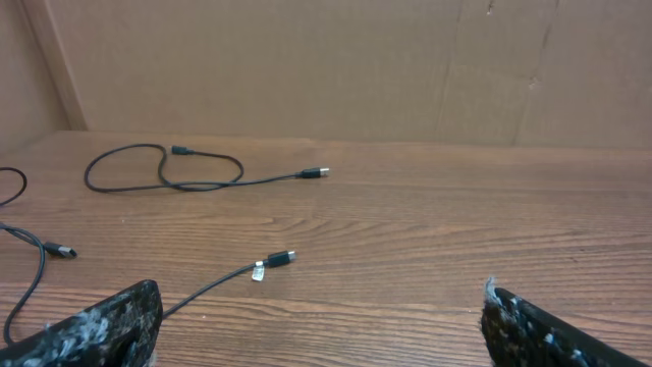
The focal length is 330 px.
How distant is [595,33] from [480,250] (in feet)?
1.41

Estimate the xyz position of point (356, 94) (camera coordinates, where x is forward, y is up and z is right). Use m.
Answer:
(0.577, 0.157, 0.050)

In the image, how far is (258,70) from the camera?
0.56 m

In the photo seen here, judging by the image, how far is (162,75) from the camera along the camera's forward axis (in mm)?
577

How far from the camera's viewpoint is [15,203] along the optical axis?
1.393 feet

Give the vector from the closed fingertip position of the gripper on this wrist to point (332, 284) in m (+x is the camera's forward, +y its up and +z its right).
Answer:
(0.221, -0.062, 0.006)

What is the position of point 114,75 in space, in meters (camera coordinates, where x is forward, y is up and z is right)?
(0.582, 0.193, -0.377)

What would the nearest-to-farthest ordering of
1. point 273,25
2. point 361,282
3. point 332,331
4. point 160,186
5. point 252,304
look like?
1. point 332,331
2. point 252,304
3. point 361,282
4. point 160,186
5. point 273,25

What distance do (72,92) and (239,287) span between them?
550 mm

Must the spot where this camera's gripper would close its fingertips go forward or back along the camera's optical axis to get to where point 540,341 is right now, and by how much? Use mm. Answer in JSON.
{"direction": "back", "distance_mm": 24}

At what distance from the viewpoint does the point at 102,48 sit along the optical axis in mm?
560

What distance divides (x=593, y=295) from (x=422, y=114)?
371 millimetres

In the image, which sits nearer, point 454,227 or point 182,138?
point 454,227

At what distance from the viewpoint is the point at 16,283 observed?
0.31 metres

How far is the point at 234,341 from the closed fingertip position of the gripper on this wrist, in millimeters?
205

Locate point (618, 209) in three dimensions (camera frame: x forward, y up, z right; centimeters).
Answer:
(42.9, -3.3, 38.2)

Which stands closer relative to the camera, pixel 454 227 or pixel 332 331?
pixel 332 331

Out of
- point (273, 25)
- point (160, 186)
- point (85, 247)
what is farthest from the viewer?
point (273, 25)

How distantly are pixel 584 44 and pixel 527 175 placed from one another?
235 millimetres

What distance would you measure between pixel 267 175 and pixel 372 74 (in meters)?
0.25

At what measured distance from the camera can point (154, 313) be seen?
0.09 metres

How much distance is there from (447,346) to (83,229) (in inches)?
15.97

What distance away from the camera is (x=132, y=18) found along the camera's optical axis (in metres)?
0.54

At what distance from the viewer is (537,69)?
0.54 meters

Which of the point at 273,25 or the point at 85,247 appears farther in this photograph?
the point at 273,25

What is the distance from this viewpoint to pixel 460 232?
0.38 m

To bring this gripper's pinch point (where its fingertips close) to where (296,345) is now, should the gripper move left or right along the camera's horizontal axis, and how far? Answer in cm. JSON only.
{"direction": "left", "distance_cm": 2.3}
